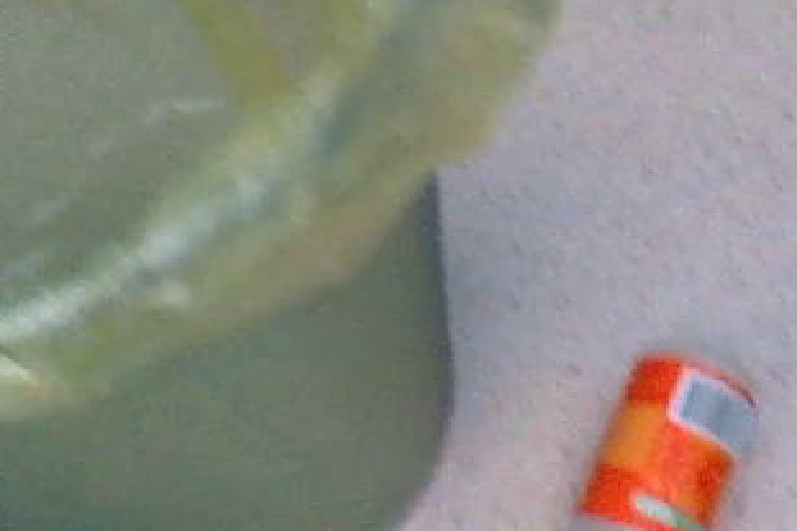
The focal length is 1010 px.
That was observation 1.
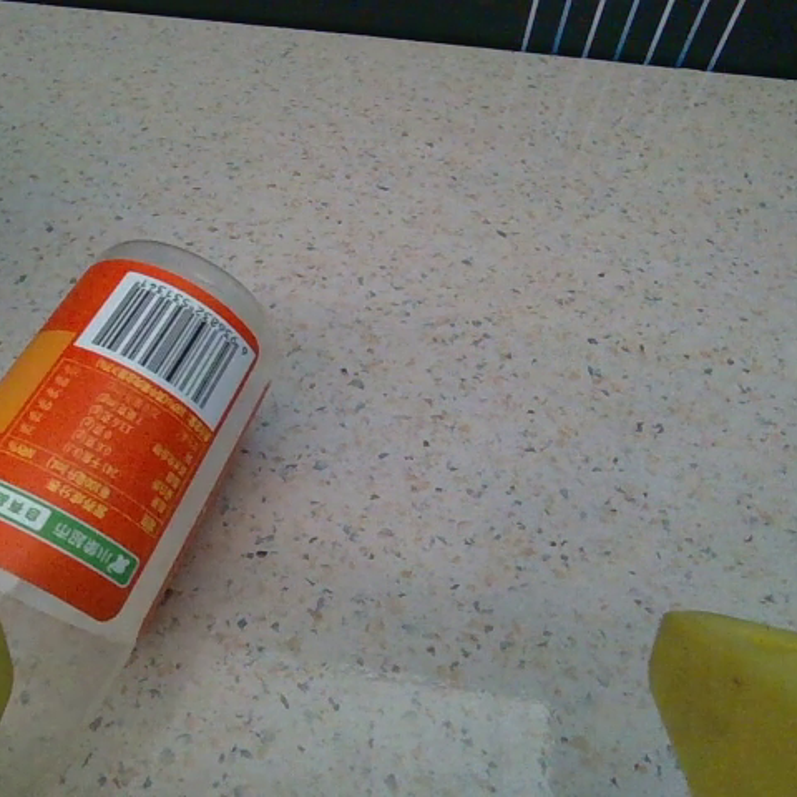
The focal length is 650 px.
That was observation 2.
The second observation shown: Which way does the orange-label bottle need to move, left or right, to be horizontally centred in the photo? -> right
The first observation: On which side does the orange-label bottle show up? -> right
